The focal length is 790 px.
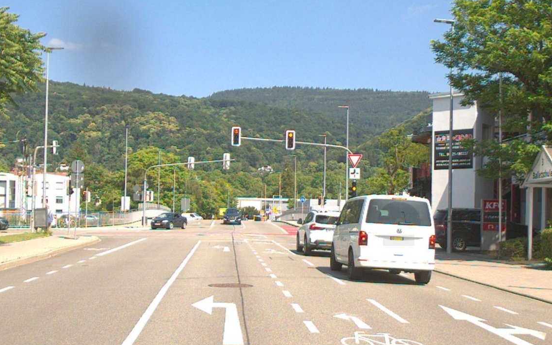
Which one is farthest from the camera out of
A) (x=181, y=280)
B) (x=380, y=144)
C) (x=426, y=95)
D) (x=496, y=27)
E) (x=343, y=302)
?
(x=380, y=144)

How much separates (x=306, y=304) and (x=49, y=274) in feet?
24.8

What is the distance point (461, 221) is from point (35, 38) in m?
18.6

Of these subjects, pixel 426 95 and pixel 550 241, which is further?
pixel 426 95

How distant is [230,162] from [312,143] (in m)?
24.6

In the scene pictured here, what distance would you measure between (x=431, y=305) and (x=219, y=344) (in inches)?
222

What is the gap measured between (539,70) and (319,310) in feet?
56.4

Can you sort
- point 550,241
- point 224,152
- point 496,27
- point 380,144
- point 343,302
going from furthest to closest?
point 224,152 > point 380,144 > point 496,27 > point 550,241 > point 343,302

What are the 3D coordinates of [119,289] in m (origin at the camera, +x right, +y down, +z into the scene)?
(-2.96, 2.09, 14.71)

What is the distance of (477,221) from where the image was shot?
33.3 meters

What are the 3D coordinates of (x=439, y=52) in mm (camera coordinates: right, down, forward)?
(5646, -3936, 27614)

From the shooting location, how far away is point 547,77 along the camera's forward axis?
25.0 meters

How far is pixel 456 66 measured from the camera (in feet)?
93.4

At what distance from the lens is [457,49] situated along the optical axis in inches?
1048

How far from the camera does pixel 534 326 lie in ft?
37.1

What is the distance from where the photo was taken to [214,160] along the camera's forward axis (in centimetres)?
6949

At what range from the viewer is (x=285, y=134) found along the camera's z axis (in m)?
45.5

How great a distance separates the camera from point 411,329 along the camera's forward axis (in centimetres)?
1054

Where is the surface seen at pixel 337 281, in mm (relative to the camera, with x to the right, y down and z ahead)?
(1371, 2295, 17395)

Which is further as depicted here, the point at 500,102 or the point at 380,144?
the point at 380,144

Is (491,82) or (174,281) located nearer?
(174,281)

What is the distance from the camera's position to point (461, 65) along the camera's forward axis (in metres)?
27.6

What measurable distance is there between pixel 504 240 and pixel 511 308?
14265 millimetres
